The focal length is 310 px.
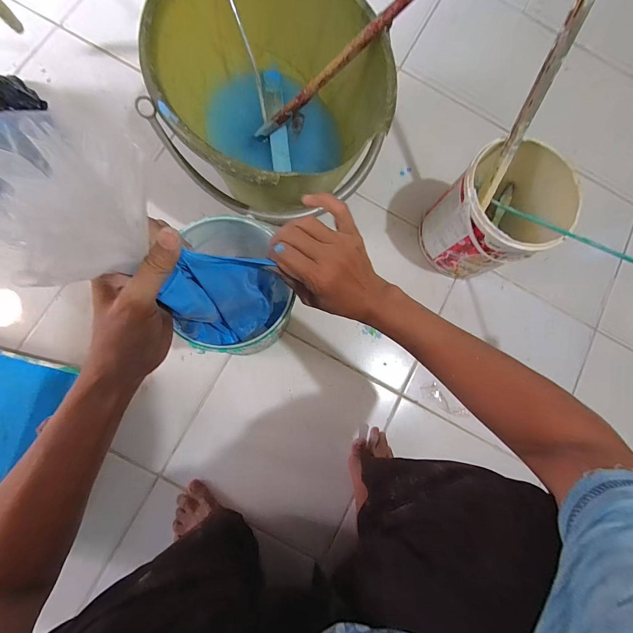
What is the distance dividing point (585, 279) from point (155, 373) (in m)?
0.89

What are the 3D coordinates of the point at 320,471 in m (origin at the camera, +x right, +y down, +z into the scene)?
(0.007, 0.280, 0.564)

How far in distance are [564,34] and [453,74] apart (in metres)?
0.43

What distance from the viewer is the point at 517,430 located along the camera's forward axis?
0.27m

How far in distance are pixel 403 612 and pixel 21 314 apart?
716 mm

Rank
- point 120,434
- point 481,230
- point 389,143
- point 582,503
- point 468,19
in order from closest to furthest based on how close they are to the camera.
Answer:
point 582,503 < point 481,230 < point 120,434 < point 389,143 < point 468,19

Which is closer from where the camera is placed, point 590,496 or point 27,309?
point 590,496

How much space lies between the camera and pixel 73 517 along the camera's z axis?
25.6cm

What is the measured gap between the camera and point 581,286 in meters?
0.67

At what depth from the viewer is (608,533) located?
0.550 ft

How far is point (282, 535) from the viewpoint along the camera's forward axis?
0.53m

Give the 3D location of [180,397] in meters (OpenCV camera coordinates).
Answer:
(-0.244, 0.145, 0.559)

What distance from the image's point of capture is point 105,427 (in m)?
0.24

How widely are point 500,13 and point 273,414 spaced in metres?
1.10

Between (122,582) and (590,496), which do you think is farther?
(122,582)

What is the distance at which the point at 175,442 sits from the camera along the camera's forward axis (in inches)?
21.54

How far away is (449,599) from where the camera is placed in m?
0.28

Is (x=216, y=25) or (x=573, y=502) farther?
(x=216, y=25)

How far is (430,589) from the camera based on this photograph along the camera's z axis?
0.28m

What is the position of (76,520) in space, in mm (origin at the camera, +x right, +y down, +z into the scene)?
(-203, 173, 264)

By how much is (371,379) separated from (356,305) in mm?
338

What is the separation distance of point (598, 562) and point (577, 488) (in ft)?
0.16

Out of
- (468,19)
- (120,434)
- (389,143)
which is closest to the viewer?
(120,434)
